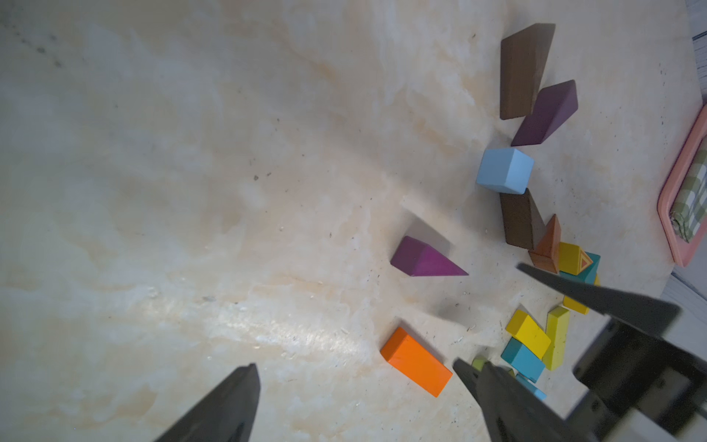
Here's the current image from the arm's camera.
Are you pointing at the purple block at (418, 260) closely enough that the miss is under 1 inch? Write 1 for yes and 0 for no.

0

how far r the fingers from the orange bar at (406, 355)

5.5 inches

After going 6 inches forward, am I still short of the purple block at (418, 260)? Write 1 for yes and 0 for no.

0

If I want the fingers aimed exactly at the light-blue cube at (506, 164), how do I shift them without going forward?

right by 4.8 inches; up by 1.7 inches

Would the light-blue cube at (506, 164) remain out ahead of the end effector after it moves 4 inches forward? Write 1 for yes and 0 for no.

1

